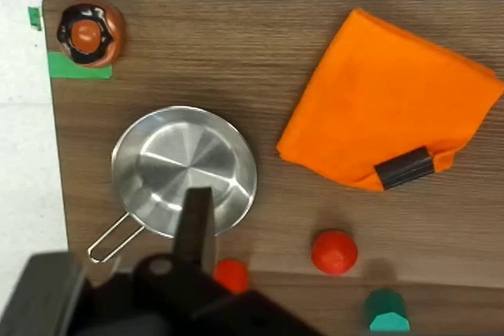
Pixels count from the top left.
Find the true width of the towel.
15.8cm

